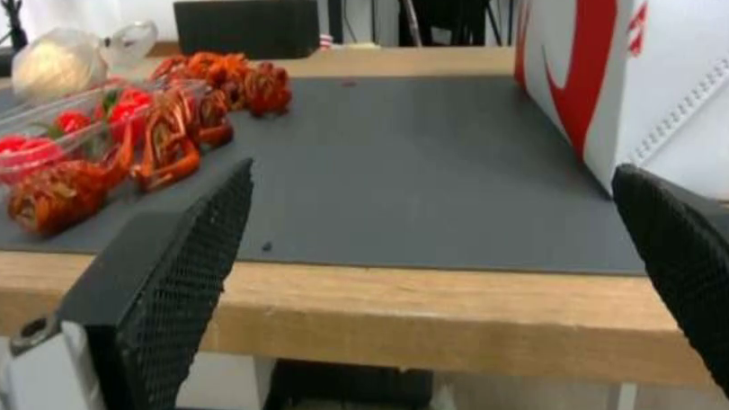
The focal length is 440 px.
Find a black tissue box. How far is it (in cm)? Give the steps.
Position in the image: (265, 28)
Edge pixels: (178, 32), (318, 27)
Size in the image = √((318 − 178)² + (32 − 27)²) = 140 px
Actual size ≈ 23.9 cm
Depth = focal length × actual size / size in the image = 440 × 23.9 / 140 = 75.1 cm
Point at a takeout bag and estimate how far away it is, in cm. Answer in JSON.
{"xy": [670, 34], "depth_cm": 24.1}
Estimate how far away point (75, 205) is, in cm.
25.9
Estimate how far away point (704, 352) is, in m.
0.089
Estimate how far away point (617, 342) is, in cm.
17.6
